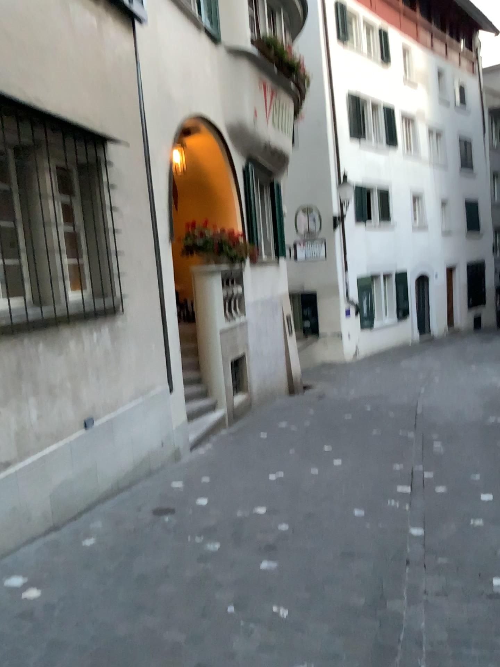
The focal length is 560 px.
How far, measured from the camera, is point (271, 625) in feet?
8.59

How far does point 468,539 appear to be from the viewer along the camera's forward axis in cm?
361

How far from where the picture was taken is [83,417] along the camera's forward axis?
4.32m

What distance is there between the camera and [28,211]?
3715mm

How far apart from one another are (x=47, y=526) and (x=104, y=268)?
2122mm

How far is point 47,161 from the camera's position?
13.1ft

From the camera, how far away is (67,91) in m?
4.35

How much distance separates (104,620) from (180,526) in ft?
4.33

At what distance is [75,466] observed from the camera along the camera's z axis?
4.16m

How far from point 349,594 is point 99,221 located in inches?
136

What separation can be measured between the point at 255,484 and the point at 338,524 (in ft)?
3.56

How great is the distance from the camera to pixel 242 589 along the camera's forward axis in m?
3.00

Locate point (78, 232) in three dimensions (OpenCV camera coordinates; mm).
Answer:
(-1360, -751, 4422)

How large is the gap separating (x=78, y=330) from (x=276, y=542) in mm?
2147

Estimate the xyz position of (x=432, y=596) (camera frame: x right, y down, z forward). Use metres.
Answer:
(0.95, 1.40, 2.87)

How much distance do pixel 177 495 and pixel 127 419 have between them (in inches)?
32.3

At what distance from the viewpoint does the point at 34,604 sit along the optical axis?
2830 millimetres

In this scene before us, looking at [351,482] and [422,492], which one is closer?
[422,492]

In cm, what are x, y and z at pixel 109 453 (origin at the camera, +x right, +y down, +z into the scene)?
(-117, 107, 466)
